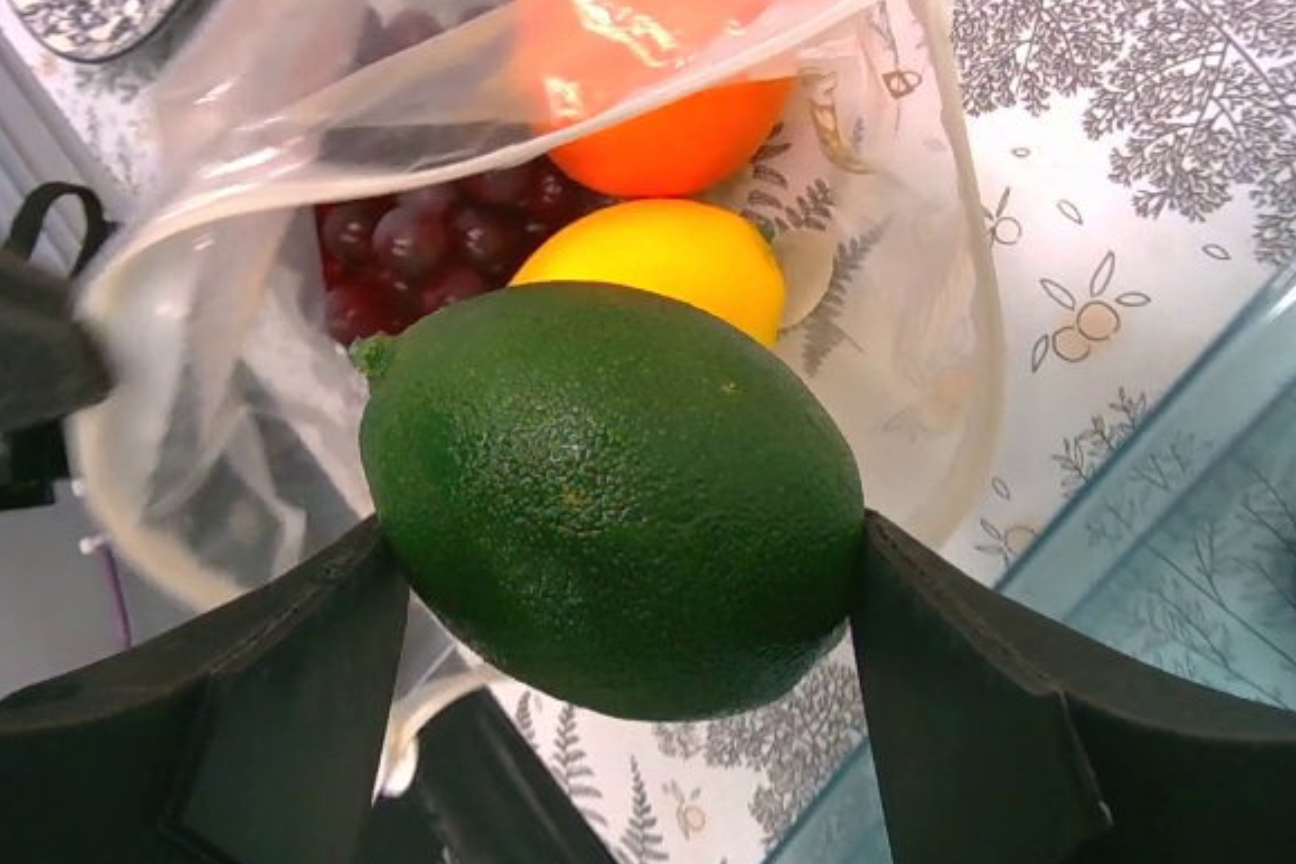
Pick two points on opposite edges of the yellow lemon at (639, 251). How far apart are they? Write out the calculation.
True size ≈ 5.8 cm
Opposite edges: (559, 233), (783, 286)
Apparent size = √((783 - 559)² + (286 - 233)²) = 230 px
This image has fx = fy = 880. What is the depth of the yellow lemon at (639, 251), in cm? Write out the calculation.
Depth = focal length · true size / apparent size = 880 · 5.8 / 230 = 22.2 cm
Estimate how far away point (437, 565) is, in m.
0.121
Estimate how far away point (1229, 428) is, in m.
0.200
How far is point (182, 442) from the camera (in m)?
0.144
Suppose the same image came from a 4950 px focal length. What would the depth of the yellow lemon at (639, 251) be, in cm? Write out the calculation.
Depth = focal length · true size / apparent size = 4950 · 5.8 / 230 = 124.8 cm
